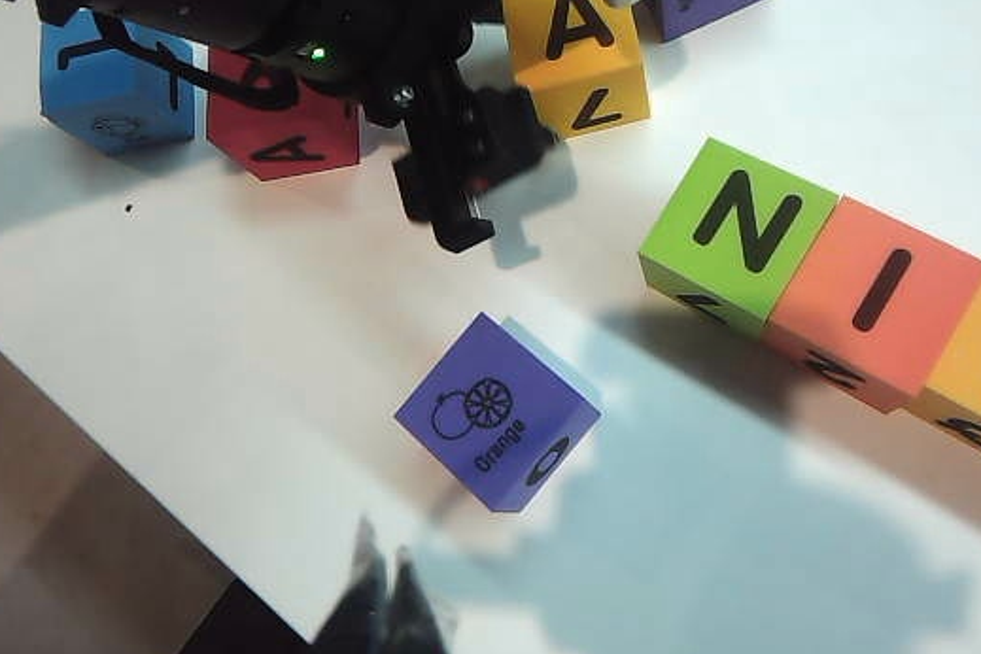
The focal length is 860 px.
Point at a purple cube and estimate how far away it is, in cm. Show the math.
Location: (492, 413)
Endpoints: (436, 367), (554, 467)
Size in the image = √((554 − 436)² + (467 − 367)²) = 155 px
True size ≈ 6.0 cm
Depth = focal length × true size ÷ size in the image = 860 × 6.0 ÷ 155 = 33.3 cm
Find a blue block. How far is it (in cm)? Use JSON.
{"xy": [106, 99], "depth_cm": 40.5}
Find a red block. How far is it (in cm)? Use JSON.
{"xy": [312, 137], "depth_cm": 38.7}
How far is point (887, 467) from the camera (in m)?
0.33
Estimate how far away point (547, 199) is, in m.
0.39
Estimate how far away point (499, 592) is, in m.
0.35
